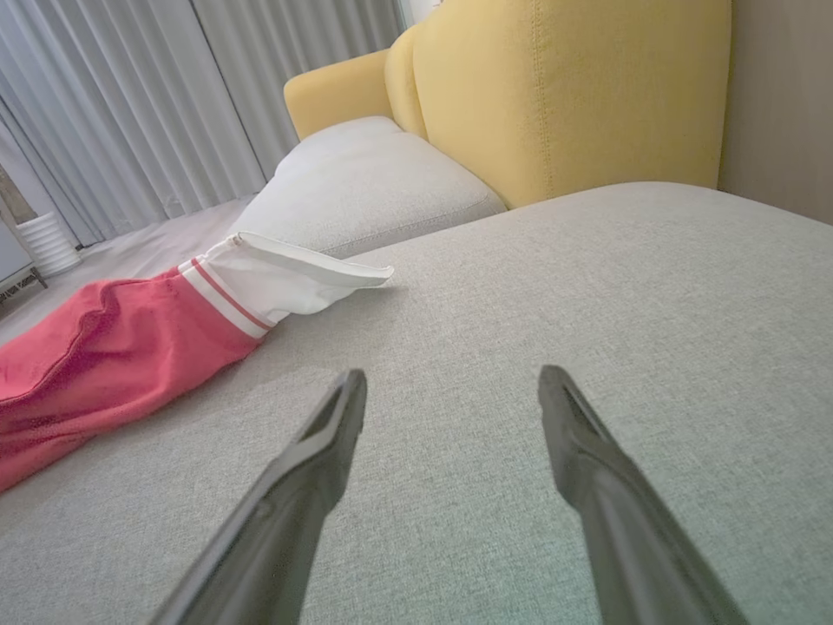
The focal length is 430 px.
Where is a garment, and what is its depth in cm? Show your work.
Position in the image: (90, 365)
Edges: (87, 286), (147, 415)
Size in pixels = sqrt((147 - 87)^2 + (415 - 286)^2) = 142 px
Physical size: about 9.4 cm
Depth = focal length * physical size / size in pixels = 430 * 9.4 / 142 = 28.5 cm
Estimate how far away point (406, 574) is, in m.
0.176
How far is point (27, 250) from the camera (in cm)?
254.3
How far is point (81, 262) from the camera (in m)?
2.979
